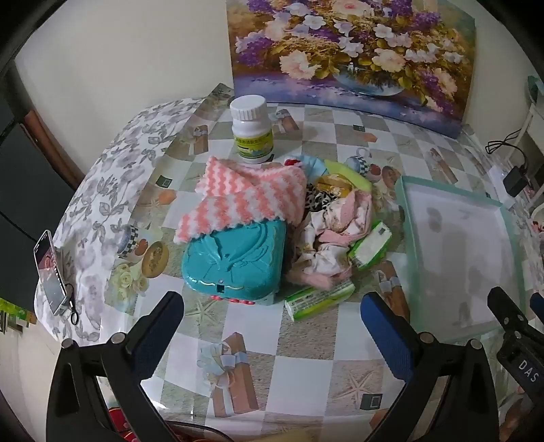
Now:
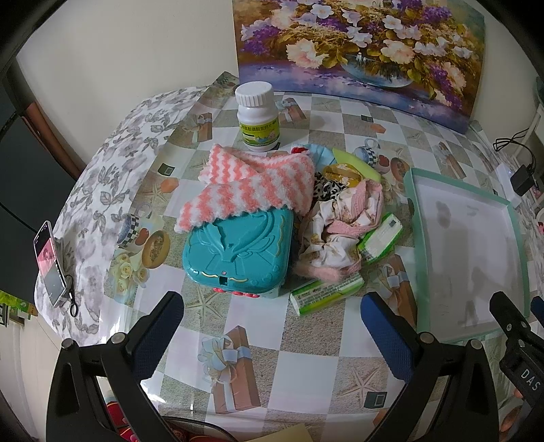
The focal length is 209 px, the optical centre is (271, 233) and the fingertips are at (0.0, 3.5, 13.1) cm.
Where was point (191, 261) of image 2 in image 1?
[190, 270]
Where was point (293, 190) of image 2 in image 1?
[285, 202]
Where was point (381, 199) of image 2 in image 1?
[370, 208]
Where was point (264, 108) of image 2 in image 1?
[257, 122]
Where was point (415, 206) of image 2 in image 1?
[406, 213]
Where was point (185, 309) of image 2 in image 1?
[184, 315]
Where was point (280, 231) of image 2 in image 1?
[273, 242]
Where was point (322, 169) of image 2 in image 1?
[314, 180]
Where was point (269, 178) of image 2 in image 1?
[262, 191]
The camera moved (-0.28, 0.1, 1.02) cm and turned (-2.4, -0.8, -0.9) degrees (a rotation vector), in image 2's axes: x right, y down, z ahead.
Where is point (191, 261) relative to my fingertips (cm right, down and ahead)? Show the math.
In image 1: (190, 270)
Lens distortion: small
With the camera's turn undone = (190, 270) rotated by (2.4, 0.8, 0.9) degrees = (193, 260)
Shift in x = 193 - 191 = 2 px, too small to triangulate
Estimated depth: about 14.9 cm
Right of the camera: about -6.0 cm
Down from the camera: about 2.1 cm
Offset = (right, down, depth) - fingertips = (-6.0, 2.1, 14.9) - (0.0, 3.5, 13.1) = (-6.0, -1.4, 1.8) cm
Between the fingers? no
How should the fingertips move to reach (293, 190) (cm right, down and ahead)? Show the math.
In image 1: (285, 202)
Lens distortion: small
With the camera's turn undone = (285, 202) rotated by (2.4, 0.8, 0.9) degrees = (289, 193)
Shift in x = 289 - 293 = -4 px, too small to triangulate
Estimated depth: about 17.1 cm
Right of the camera = (x - centre x) * depth / focal length = (293 - 271) * 17.1 / 209 = 1.8 cm
Down from the camera = (y - centre y) * depth / focal length = (190 - 233) * 17.1 / 209 = -3.5 cm
Offset = (right, down, depth) - fingertips = (1.8, -3.5, 17.1) - (0.0, 3.5, 13.1) = (1.8, -7.0, 4.0) cm
Between the fingers? no
